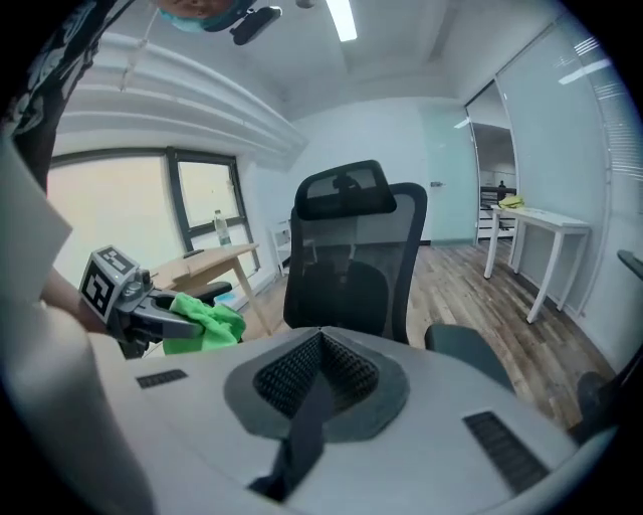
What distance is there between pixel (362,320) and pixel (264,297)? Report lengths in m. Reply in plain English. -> Around 1.51 m, point to point.
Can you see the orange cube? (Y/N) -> N
